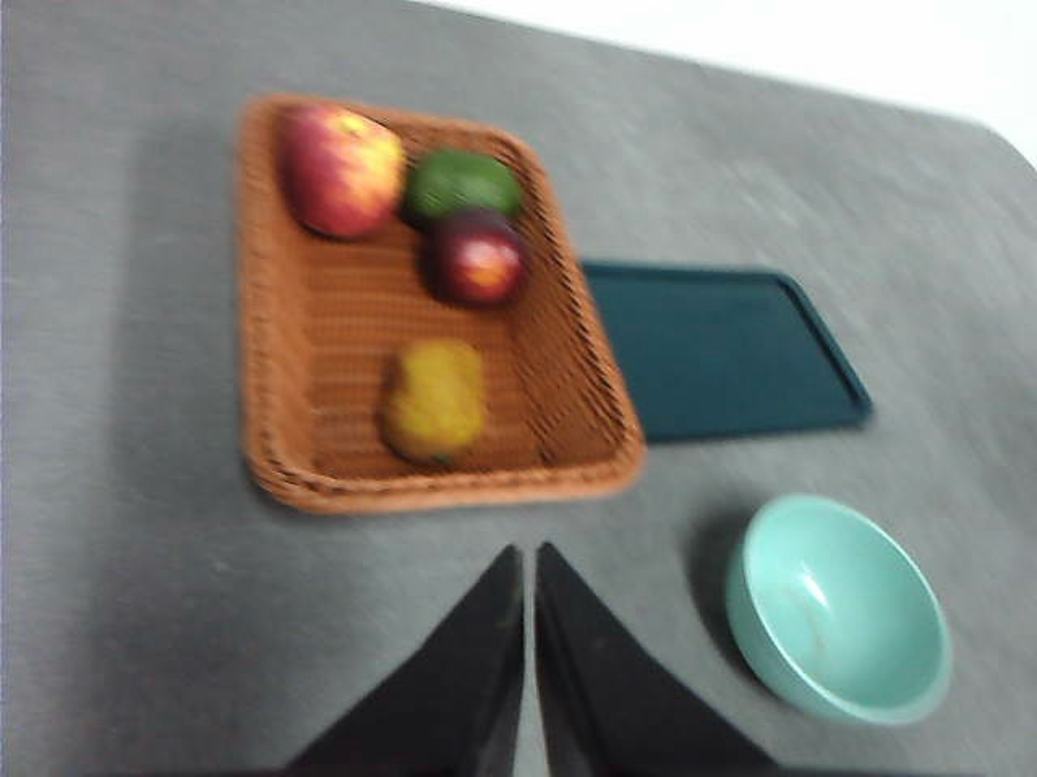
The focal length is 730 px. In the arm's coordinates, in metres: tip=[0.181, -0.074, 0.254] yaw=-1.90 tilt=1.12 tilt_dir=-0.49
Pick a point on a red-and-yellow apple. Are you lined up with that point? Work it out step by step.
Red-and-yellow apple: pixel (342, 170)
Spot straight below the gripper: below the picture
Error right in the picture ≈ -0.068 m
Error up in the picture ≈ 0.326 m
Picture right, in the arm's axes = (cos(yaw), sin(yaw)) = (cos(-1.90), sin(-1.90)) = (-0.323, -0.946)
Picture up, in the arm's axes = (-sin(yaw), cos(yaw)) = (0.946, -0.323)
Move = error right × picture right + error up × picture up = -0.068 × (-0.323, -0.946) + 0.326 × (0.946, -0.323) = (0.330, -0.041) m
Goal = tip + move = (0.181, -0.074) + (0.330, -0.041) = (0.511, -0.115) m
Distance to move = √(0.330² + (-0.041)²) = 0.333 m
Lined up (within 0.02 m)? 0.333 ≥ 0.02, so no
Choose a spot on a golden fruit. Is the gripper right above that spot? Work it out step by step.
Golden fruit: pixel (435, 400)
Spot straight below the gripper: below the picture
Error right in the picture ≈ 0.003 m
Error up in the picture ≈ 0.185 m
Picture right, in the arm's axes = (cos(yaw), sin(yaw)) = (cos(-1.90), sin(-1.90)) = (-0.323, -0.946)
Picture up, in the arm's axes = (-sin(yaw), cos(yaw)) = (0.946, -0.323)
Move = error right × picture right + error up × picture up = 0.003 × (-0.323, -0.946) + 0.185 × (0.946, -0.323) = (0.174, -0.063) m
Goal = tip + move = (0.181, -0.074) + (0.174, -0.063) = (0.355, -0.137) m
Distance to move = √(0.174² + (-0.063)²) = 0.185 m
Lined up (within 0.02 m)? 0.185 ≥ 0.02, so no
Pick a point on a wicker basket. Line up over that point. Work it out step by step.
Wicker basket: pixel (310, 358)
Spot straight below the gripper: below the picture
Error right in the picture ≈ -0.064 m
Error up in the picture ≈ 0.231 m
Picture right, in the arm's axes = (cos(yaw), sin(yaw)) = (cos(-1.90), sin(-1.90)) = (-0.323, -0.946)
Picture up, in the arm's axes = (-sin(yaw), cos(yaw)) = (0.946, -0.323)
Move = error right × picture right + error up × picture up = -0.064 × (-0.323, -0.946) + 0.231 × (0.946, -0.323) = (0.239, -0.014) m
Goal = tip + move = (0.181, -0.074) + (0.239, -0.014) = (0.420, -0.088) m
Distance to move = √(0.239² + (-0.014)²) = 0.239 m
Lined up before moving (within 0.02 m)? 0.239 ≥ 0.02, so no
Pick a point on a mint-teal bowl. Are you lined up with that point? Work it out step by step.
Mint-teal bowl: pixel (838, 633)
Spot straight below the gripper: below the picture
Error right in the picture ≈ 0.263 m
Error up in the picture ≈ 0.125 m
Picture right, in the arm's axes = (cos(yaw), sin(yaw)) = (cos(-1.90), sin(-1.90)) = (-0.323, -0.946)
Picture up, in the arm's axes = (-sin(yaw), cos(yaw)) = (0.946, -0.323)
Move = error right × picture right + error up × picture up = 0.263 × (-0.323, -0.946) + 0.125 × (0.946, -0.323) = (0.033, -0.289) m
Goal = tip + move = (0.181, -0.074) + (0.033, -0.289) = (0.214, -0.363) m
Distance to move = √(0.033² + (-0.289)²) = 0.291 m
Lined up (within 0.02 m)? 0.291 ≥ 0.02, so no
